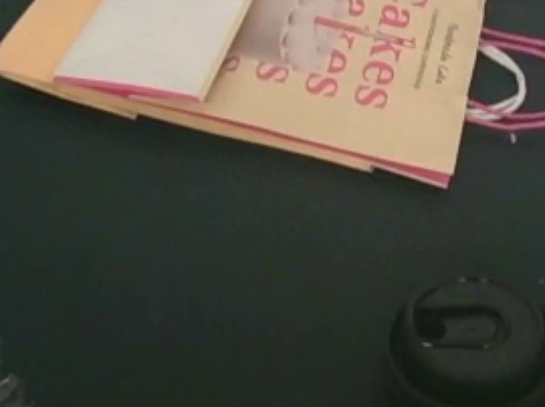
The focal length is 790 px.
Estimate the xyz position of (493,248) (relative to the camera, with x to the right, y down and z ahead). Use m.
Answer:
(0.136, 0.028, 0.476)

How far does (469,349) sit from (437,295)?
38 mm

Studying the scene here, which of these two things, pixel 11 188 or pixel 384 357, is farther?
pixel 11 188

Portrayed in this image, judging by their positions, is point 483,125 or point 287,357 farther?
point 483,125

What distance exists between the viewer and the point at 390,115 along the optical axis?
51.6 cm

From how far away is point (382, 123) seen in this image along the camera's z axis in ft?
1.680

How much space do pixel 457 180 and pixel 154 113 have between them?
0.203 m

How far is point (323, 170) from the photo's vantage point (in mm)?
515

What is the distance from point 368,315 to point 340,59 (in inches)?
7.32

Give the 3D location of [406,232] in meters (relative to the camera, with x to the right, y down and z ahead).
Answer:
(0.083, 0.018, 0.485)

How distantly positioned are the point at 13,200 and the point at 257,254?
0.512ft

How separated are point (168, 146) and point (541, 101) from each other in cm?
26.2

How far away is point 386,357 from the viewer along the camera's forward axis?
438mm

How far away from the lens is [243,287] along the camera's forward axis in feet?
1.531

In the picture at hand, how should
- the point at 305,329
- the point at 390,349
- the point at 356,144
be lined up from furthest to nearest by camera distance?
the point at 356,144, the point at 305,329, the point at 390,349

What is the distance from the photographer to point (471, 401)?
0.366 m

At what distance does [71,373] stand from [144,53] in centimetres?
21.5

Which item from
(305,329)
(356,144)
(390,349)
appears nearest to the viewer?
(390,349)

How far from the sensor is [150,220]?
1.624 feet

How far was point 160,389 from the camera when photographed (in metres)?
0.432

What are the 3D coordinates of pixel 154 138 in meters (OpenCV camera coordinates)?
(-0.077, -0.044, 0.533)

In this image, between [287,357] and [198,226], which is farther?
[198,226]

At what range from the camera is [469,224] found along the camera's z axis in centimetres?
48.8
